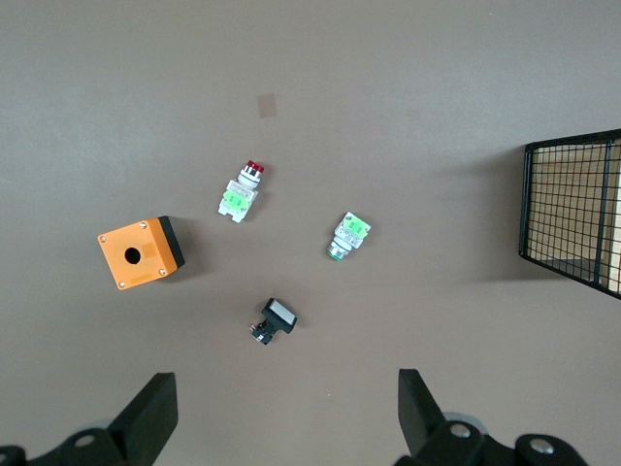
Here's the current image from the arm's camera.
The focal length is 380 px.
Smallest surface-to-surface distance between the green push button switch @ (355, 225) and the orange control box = 9 inches
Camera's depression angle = 80 degrees
